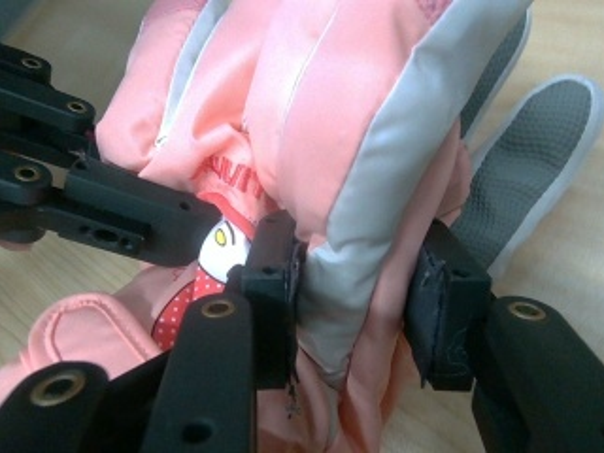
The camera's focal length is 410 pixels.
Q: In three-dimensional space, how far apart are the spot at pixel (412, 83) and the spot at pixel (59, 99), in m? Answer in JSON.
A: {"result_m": 0.092}
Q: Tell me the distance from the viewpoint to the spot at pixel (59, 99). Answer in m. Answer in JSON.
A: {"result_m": 0.108}
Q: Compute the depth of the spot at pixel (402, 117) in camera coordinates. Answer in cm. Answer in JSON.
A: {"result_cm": 6.7}
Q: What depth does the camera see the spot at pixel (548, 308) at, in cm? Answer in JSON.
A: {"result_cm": 6.9}
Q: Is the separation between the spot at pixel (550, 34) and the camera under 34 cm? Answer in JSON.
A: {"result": true}
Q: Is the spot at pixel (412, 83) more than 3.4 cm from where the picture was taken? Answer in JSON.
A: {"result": true}
